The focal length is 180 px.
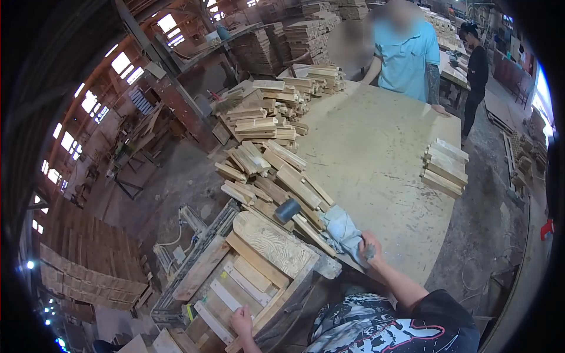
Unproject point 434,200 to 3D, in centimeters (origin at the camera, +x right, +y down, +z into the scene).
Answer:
(65.4, 9.9, 57.8)

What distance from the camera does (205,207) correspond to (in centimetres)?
204.0

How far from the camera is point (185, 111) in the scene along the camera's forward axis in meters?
1.884

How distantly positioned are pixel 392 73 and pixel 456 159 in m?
0.705

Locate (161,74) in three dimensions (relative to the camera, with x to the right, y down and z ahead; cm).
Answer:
(-125.6, -106.5, 131.3)

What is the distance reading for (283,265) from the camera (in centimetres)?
64.0

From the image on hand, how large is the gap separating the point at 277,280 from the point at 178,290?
1.859ft

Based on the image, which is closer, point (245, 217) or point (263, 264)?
point (263, 264)

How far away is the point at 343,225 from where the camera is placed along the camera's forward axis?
62.7 cm

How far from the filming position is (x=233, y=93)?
1.944 metres

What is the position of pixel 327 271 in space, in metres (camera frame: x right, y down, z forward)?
(0.159, 0.338, 0.584)

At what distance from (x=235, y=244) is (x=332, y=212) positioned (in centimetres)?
46.4

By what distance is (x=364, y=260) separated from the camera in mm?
529

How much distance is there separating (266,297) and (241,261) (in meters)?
0.207

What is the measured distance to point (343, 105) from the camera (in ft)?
3.370

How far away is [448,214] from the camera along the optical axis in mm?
526

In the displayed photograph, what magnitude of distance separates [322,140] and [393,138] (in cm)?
39.2

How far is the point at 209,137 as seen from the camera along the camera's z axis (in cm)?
228.3

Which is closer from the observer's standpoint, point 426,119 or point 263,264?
point 263,264

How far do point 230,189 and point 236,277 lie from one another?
1.428ft
